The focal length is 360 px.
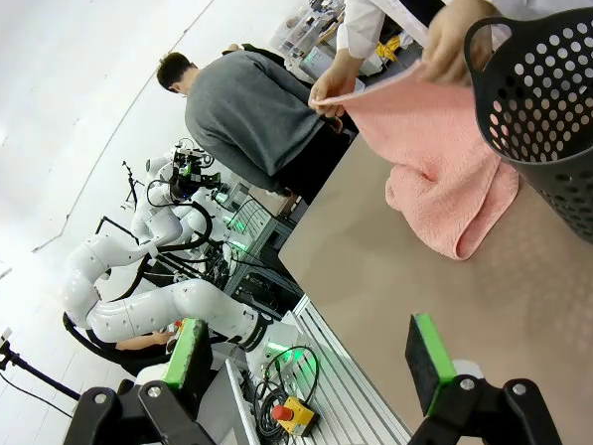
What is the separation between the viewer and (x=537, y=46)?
33.3 cm

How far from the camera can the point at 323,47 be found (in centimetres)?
368.4

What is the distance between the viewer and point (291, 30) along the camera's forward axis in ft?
12.397

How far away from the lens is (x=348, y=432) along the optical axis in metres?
0.686

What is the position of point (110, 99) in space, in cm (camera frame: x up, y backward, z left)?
(136.1, -343.3, 204.9)

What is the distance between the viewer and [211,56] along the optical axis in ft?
12.026

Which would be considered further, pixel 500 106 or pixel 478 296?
pixel 478 296

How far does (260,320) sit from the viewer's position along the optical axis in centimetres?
102.9

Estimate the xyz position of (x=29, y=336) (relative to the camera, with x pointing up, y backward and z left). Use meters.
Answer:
(-0.904, -2.199, 2.146)

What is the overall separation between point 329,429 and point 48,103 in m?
4.189

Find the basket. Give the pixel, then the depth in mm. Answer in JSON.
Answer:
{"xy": [558, 101], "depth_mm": 362}

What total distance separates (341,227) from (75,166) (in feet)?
12.399

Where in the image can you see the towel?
[434,151]

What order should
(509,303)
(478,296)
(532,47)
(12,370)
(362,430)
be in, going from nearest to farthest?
(532,47) → (509,303) → (478,296) → (362,430) → (12,370)

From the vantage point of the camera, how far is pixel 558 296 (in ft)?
1.146

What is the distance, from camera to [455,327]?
1.541 feet

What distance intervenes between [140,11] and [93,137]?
1505mm

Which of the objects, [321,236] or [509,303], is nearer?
[509,303]

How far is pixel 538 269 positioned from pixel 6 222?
15.023ft
